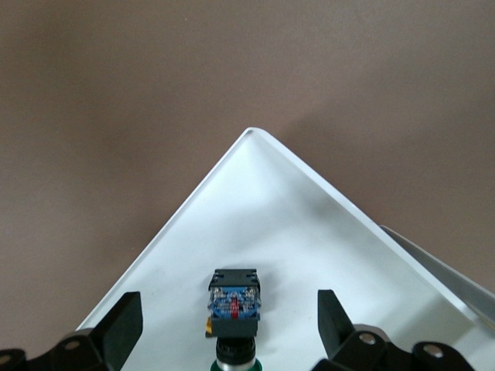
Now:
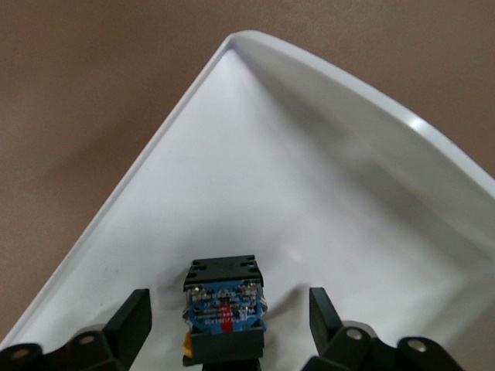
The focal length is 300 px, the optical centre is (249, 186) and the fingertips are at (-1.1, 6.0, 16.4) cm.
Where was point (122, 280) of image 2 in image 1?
[168, 279]
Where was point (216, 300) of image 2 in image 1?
[229, 298]
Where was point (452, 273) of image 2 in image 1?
[396, 292]
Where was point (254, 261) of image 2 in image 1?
[255, 274]
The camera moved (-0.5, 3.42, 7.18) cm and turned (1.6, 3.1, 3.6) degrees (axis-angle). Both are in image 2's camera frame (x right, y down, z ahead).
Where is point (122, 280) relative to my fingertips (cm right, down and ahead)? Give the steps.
In image 1: (168, 279)
Lens distortion: small
With the camera's turn undone = (168, 279) rotated by (-1.6, -3.1, -3.6) degrees = (156, 295)
Shift in x = 156 − 122 = 34 px
Pixels from centre = 156 − 249 = -93 px
Depth = (focal length × move right − pixels from centre × move ahead) ÷ shift = (300 × (-0.5) − (-93) × 7.18) ÷ 34 = (-150 − (-667.74)) ÷ 34 = 517.74 ÷ 34 = 15.2 cm
Right of the camera = (x − centre x) × depth ÷ focal length = (122 − 249) × 15.2 ÷ 300 = -6.4 cm
Down from the camera = (y − centre y) × depth ÷ focal length = (280 − 186) × 15.2 ÷ 300 = 4.8 cm
From the fingertips = (right, down, depth) − fingertips = (-6.4, 4.8, 15.2) − (-1.1, 6.0, 16.4) = (-5.3, -1.2, -1.2) cm
Between the fingers? no
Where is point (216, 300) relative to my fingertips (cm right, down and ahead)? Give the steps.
In image 1: (229, 298)
Lens distortion: small
With the camera's turn undone = (229, 298) rotated by (-1.6, -3.1, -3.6) degrees = (220, 310)
Shift in y = 310 − 300 = 10 px
Pixels from centre = 310 − 186 = 124 px
Depth = (focal length × move down − pixels from centre × move ahead) ÷ shift = (300 × 3.42 − 124 × 7.18) ÷ 10 = (1026 − 890.32) ÷ 10 = 135.68 ÷ 10 = 13.6 cm
Right of the camera = (x − centre x) × depth ÷ focal length = (216 − 249) × 13.6 ÷ 300 = -1.5 cm
Down from the camera = (y − centre y) × depth ÷ focal length = (300 − 186) × 13.6 ÷ 300 = 5.2 cm
From the fingertips = (right, down, depth) − fingertips = (-1.5, 5.2, 13.6) − (-1.1, 6.0, 16.4) = (-0.4, -0.8, -2.8) cm
Between the fingers? yes
